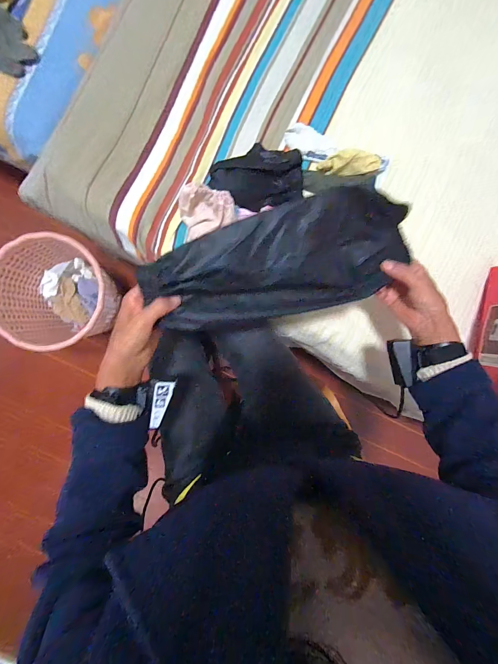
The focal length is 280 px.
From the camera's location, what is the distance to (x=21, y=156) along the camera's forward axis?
60.1 cm

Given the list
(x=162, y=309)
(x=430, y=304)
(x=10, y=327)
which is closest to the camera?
(x=162, y=309)

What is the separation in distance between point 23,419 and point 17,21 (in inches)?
46.57

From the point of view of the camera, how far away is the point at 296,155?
1.629 ft

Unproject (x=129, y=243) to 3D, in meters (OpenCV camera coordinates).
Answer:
(-0.229, -0.169, 0.546)

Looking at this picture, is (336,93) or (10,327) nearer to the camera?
(336,93)

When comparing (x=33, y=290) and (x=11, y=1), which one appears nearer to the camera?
(x=11, y=1)

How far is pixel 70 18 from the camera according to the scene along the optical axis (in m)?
0.533

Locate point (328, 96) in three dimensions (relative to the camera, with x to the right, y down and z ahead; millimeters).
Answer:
(151, -448, 541)

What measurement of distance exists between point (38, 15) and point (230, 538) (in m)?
0.969

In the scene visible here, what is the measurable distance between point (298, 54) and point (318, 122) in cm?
13.2

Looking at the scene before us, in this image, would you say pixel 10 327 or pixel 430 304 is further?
pixel 10 327

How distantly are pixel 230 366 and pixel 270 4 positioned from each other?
681 mm

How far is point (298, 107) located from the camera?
539 mm

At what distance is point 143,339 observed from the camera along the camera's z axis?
1.118 ft

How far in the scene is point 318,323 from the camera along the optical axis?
54.0 cm

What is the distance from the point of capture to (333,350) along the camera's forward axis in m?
0.559

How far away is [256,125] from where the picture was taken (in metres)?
0.546

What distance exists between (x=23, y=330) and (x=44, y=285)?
0.133 metres

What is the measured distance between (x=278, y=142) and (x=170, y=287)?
39.9cm

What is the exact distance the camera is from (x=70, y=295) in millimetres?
779

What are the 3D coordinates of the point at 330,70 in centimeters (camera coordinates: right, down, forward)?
(15.4, -49.4, 53.8)

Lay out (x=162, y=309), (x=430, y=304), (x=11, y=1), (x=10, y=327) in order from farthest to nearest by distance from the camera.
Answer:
(x=10, y=327) → (x=11, y=1) → (x=430, y=304) → (x=162, y=309)
